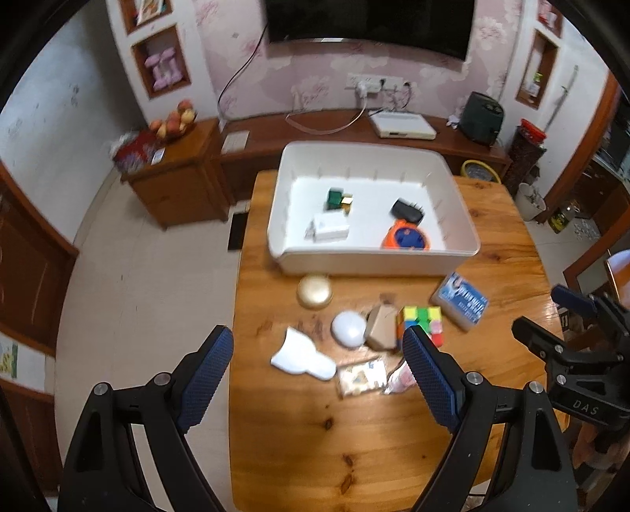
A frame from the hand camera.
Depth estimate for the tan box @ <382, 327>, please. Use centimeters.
I'd say 30.1 cm.

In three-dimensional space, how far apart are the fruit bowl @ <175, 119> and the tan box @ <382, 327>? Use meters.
Roughly 1.230 m in a straight line.

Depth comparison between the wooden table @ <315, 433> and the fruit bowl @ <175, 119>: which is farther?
The fruit bowl is farther.

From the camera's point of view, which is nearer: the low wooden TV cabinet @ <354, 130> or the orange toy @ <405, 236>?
It's the orange toy.

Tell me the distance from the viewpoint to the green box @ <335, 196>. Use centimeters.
Approximately 40.6 cm.

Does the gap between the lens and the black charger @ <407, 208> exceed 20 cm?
Yes.

